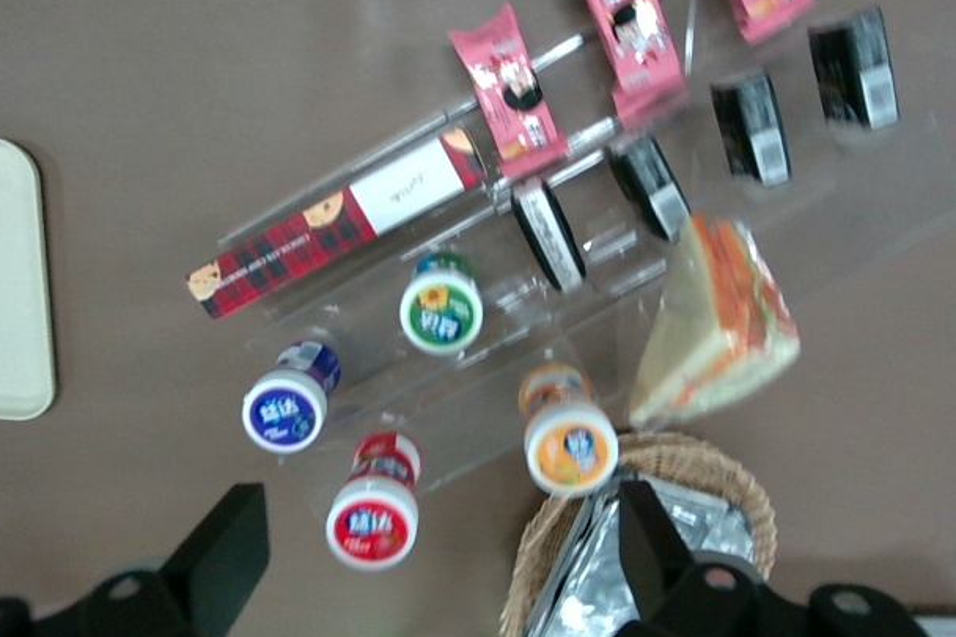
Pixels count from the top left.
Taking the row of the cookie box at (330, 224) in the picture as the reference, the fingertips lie below it.
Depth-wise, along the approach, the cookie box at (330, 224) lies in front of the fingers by 11.6 inches.
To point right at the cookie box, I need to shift 4.1 inches to the left and 2.2 inches up.
